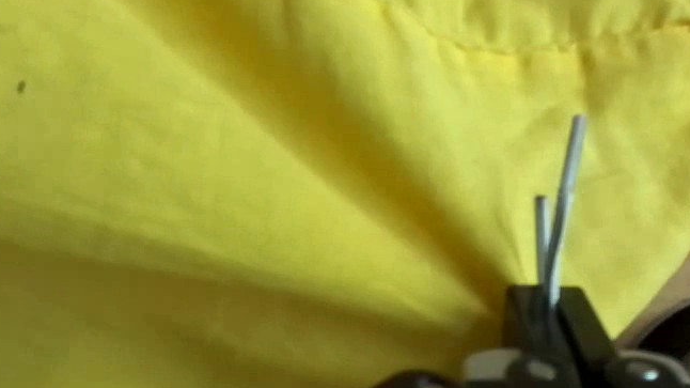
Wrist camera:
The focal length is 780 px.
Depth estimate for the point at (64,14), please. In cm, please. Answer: 19.9 cm
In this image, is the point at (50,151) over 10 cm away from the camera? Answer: Yes
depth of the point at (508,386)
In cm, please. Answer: 12.0 cm
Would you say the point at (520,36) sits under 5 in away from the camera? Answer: No
